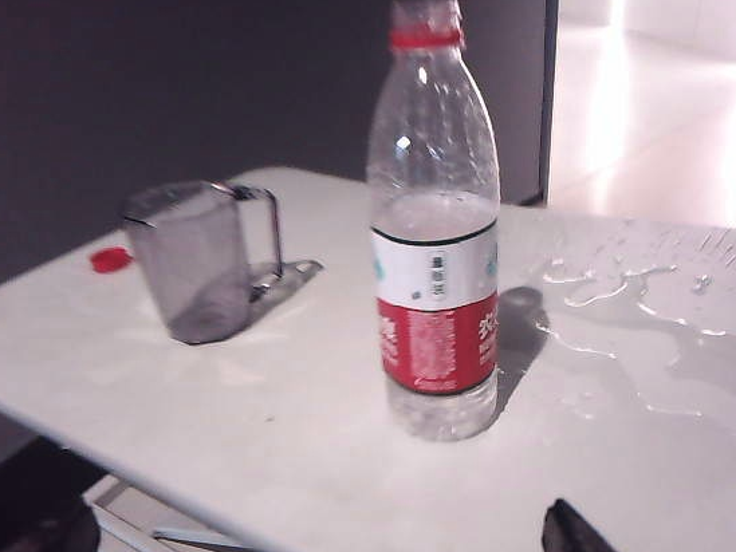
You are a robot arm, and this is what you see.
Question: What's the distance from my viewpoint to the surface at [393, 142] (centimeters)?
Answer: 27.9 cm

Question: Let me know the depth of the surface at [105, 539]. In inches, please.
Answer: 24.6 in

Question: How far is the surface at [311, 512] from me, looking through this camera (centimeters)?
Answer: 31.3 cm

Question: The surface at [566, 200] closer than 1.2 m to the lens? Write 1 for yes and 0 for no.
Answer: 0

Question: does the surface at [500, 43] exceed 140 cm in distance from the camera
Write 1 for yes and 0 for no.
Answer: 1

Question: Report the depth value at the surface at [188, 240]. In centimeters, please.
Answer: 41.3 cm

